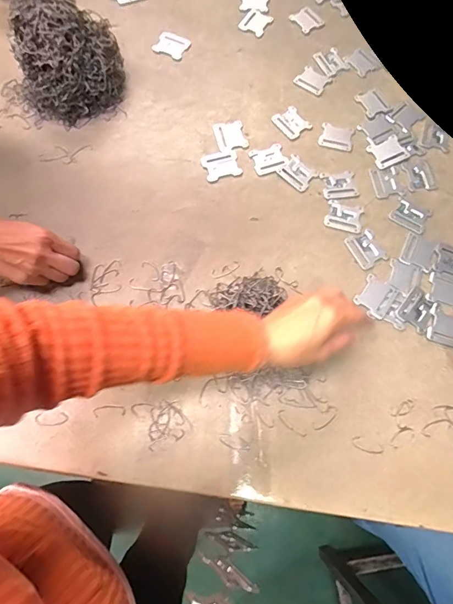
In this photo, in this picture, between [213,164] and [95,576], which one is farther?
[213,164]

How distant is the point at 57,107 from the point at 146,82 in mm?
151

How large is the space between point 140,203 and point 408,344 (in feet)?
1.342

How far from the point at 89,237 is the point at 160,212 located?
0.105 meters

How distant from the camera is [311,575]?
1085 millimetres

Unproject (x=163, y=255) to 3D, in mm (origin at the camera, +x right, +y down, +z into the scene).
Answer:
(-85, -63, 512)

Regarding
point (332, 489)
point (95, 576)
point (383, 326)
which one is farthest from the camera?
point (383, 326)

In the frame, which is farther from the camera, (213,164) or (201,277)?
(213,164)

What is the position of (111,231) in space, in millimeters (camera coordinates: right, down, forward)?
(-160, -98, 528)

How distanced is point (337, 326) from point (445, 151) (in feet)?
1.312

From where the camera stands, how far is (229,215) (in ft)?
1.763

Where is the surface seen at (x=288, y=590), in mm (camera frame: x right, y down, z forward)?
(177, 825, 1082)

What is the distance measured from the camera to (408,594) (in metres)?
1.022

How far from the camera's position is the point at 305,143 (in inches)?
22.97

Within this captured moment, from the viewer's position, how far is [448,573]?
20.31 inches

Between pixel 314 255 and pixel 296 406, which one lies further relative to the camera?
pixel 314 255

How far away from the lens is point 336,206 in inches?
21.41

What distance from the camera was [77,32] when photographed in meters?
0.538

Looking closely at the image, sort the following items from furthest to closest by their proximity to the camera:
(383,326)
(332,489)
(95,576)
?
(383,326), (332,489), (95,576)

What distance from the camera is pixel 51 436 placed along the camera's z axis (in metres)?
0.440

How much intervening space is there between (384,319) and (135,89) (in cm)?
52.5

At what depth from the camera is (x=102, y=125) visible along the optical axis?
1.940 feet

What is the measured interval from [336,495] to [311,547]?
86.3cm
